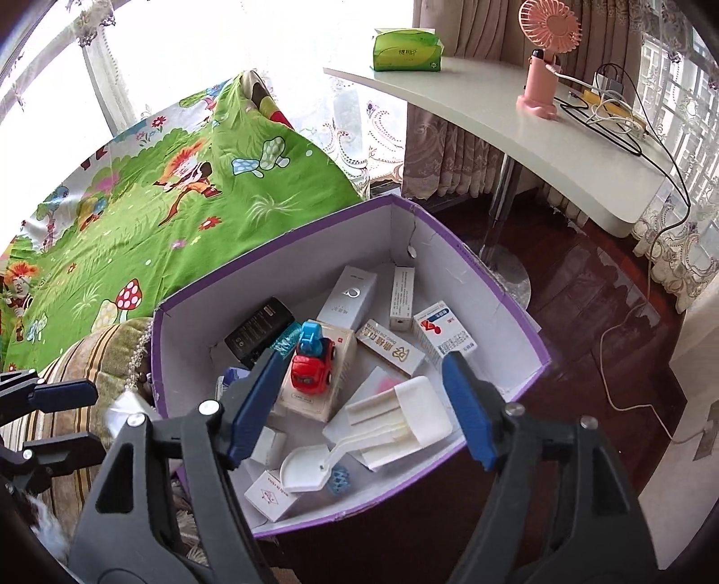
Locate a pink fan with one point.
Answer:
[544,54]

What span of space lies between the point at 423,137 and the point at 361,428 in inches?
35.56

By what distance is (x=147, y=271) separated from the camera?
10.92 inches

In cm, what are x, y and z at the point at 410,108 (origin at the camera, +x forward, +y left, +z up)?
(76.9, -15.0, 55.9)

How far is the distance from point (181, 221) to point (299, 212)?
18.7cm

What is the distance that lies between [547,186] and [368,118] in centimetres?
91.1

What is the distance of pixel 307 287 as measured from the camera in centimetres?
33.8

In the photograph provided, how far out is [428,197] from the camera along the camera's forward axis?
1075 mm

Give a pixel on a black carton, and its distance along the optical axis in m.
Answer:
(259, 330), 0.290 m

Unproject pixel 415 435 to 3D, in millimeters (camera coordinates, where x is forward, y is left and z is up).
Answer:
(200, -43, -128)

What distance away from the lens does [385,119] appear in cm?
86.2

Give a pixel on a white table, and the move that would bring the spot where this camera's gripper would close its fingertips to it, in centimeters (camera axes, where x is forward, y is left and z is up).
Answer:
[517, 121], offset (11.6, -17.5, 21.8)

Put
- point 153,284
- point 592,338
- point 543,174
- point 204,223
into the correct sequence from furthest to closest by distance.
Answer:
point 592,338
point 204,223
point 153,284
point 543,174

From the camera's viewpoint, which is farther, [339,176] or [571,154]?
[339,176]

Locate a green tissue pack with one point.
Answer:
(405, 50)

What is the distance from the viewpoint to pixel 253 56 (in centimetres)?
50.8

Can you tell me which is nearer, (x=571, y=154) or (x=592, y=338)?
(x=571, y=154)

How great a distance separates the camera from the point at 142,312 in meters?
0.24

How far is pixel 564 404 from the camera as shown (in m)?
0.66

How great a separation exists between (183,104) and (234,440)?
2.601 feet

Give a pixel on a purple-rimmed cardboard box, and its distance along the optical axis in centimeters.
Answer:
[288,238], 27.5 centimeters

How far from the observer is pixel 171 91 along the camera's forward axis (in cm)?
47.1

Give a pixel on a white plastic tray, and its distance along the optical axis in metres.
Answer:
(400, 418), 0.221 metres
